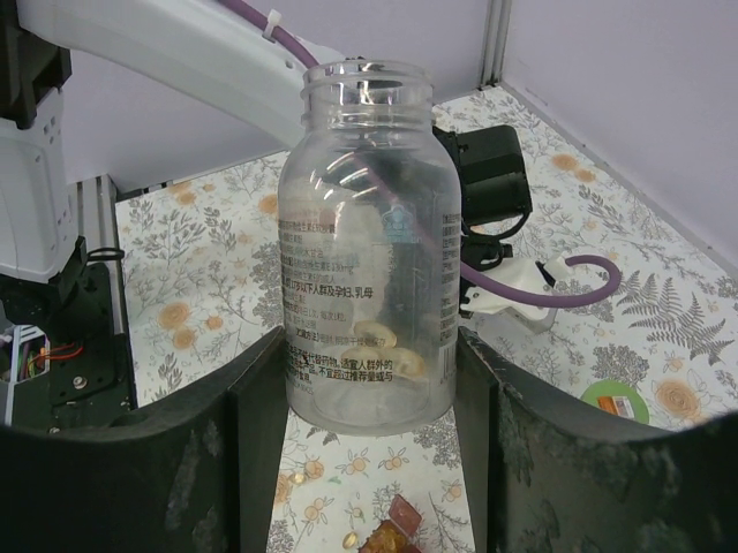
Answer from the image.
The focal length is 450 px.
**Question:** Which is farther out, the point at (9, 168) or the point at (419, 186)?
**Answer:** I'd go with the point at (9, 168).

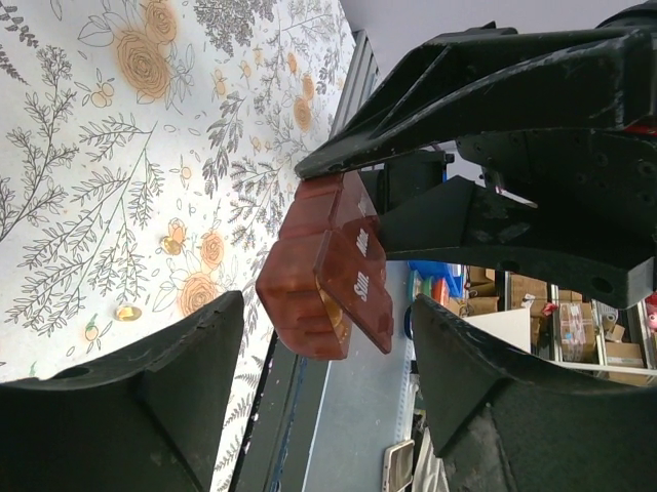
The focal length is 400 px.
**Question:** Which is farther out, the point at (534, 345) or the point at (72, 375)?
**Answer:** I'd go with the point at (534, 345).

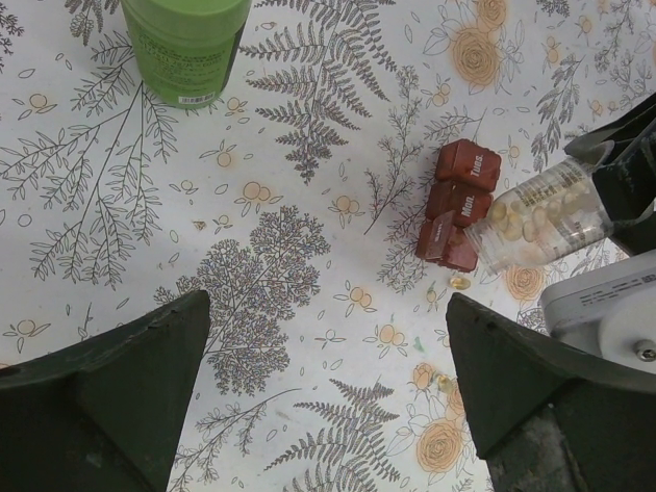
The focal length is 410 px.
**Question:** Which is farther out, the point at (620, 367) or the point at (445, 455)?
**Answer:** I'd go with the point at (445, 455).

